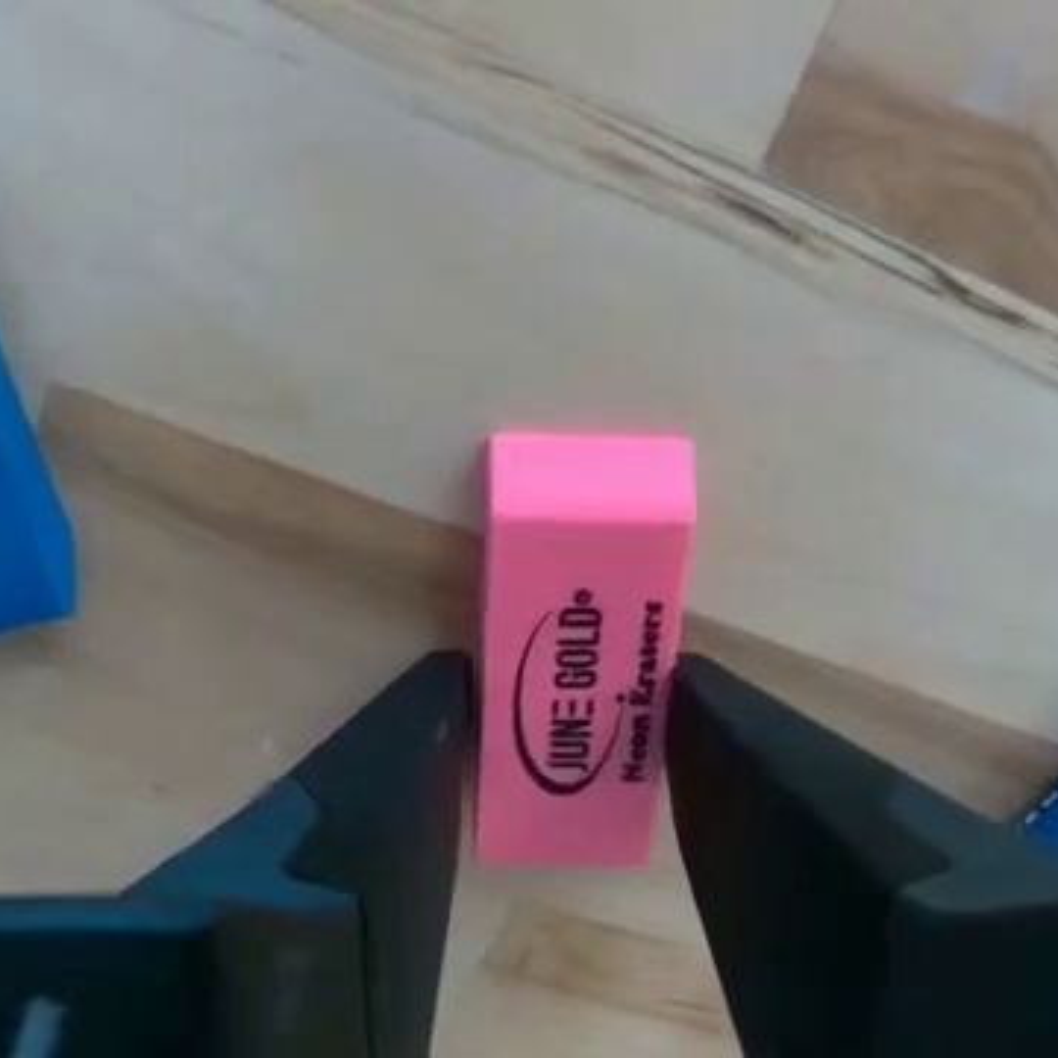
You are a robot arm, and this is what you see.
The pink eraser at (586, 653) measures 2 centimeters across.
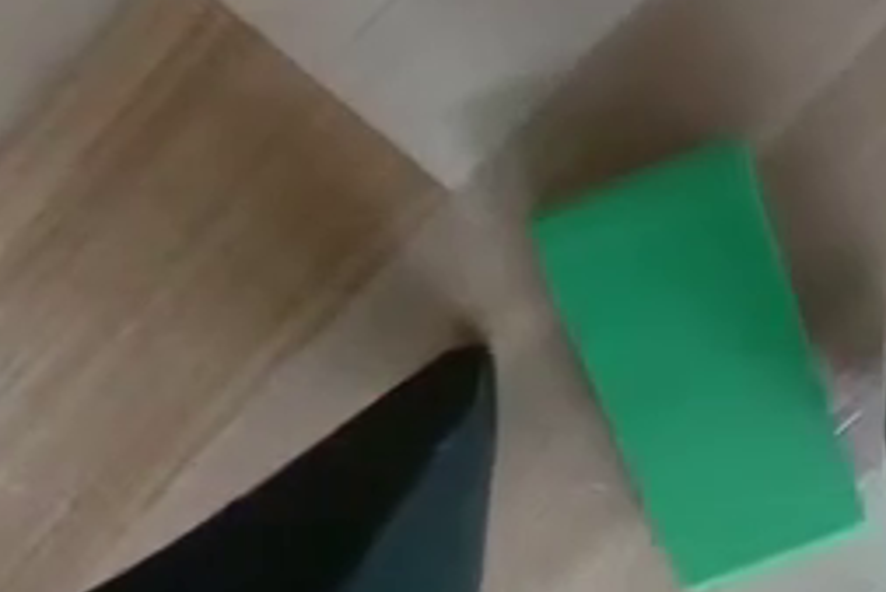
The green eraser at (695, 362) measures 2 centimeters across.
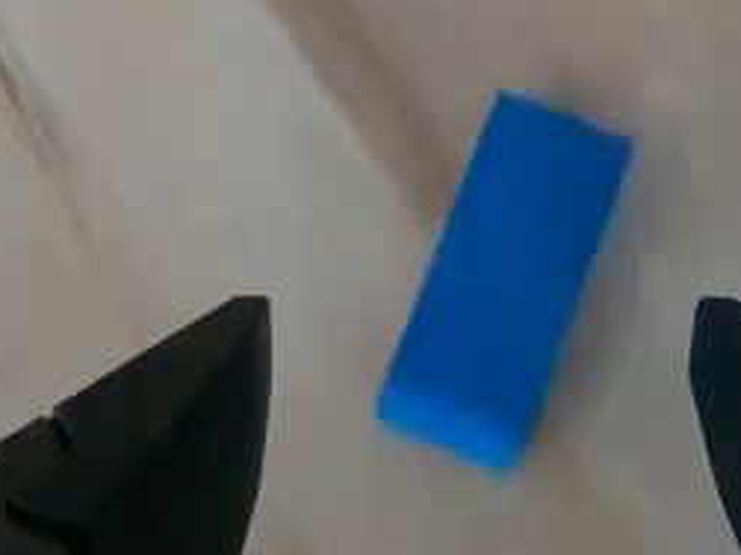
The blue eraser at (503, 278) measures 2 centimeters across.
